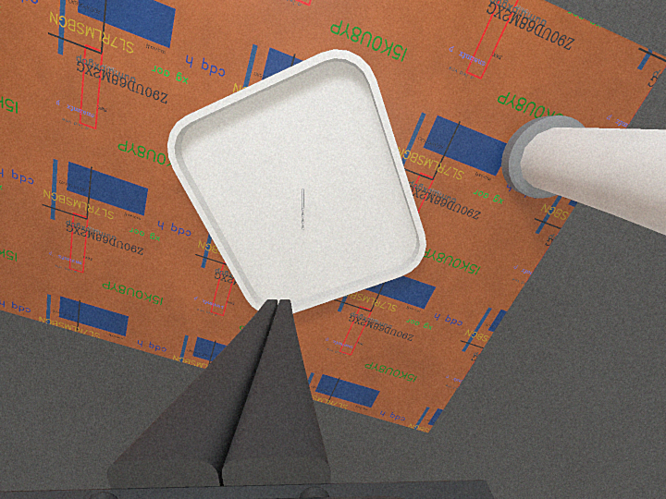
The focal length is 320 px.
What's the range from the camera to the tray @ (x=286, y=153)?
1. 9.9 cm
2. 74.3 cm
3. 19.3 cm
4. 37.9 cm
4
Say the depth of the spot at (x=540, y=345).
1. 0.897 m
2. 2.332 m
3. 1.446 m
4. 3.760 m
3
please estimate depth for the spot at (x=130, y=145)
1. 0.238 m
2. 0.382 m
2
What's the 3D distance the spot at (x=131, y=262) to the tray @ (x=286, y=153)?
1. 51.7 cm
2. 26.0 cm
2
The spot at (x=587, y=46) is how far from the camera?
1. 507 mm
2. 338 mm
2
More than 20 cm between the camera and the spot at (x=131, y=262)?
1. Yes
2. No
1
